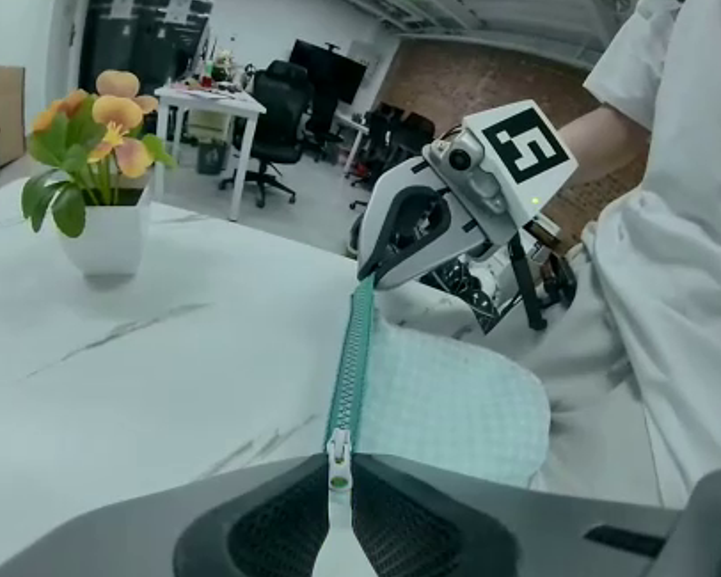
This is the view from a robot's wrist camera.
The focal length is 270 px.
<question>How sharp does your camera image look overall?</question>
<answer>Slightly soft, but mostly clear</answer>
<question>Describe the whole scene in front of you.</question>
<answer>Your gripper is at the zipper pull of a pale green checked fabric item, while another gripper with a black-and-white marker holds the zipper's far end. A person in light clothing stands on the right, and a white pot of orange flowers sits on the marbled table to the left. Behind them is an office with desks, black chairs, a dark screen and a brick wall.</answer>
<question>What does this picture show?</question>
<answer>Two grippers are handling a pale green checked fabric item with a zipper beside a white marbled table.</answer>
<question>How far into the scene is pixel (112, 418), counting from the camera (meters)? Roughly is fine.</question>
<answer>0.10 m</answer>
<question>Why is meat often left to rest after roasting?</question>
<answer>To help it keep its juices</answer>
<question>Need to know the nearer one: pixel (409, 267) or the point at (352, 352).</question>
<answer>the point at (352, 352)</answer>
